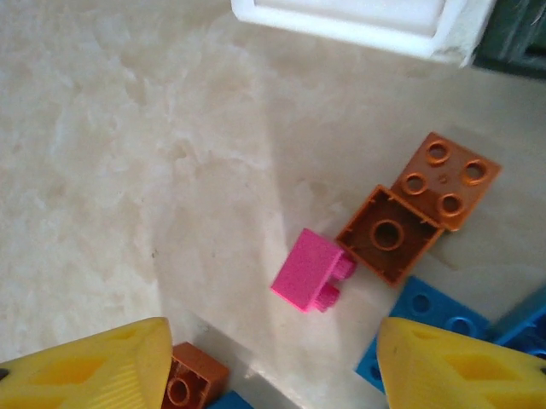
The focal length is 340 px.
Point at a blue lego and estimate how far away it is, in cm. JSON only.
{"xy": [421, 304], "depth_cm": 13.5}
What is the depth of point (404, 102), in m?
0.168
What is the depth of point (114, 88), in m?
0.249
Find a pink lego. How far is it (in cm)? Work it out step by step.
Location: (317, 263)
Endpoints: (295, 306), (332, 243)
Size in pixels = √((332 − 295)² + (306 − 243)²) = 73 px
True size ≈ 3.1 cm
Depth = focal length × true size ÷ size in pixels = 340 × 3.1 ÷ 73 = 14.4 cm
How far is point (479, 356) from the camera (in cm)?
7.0
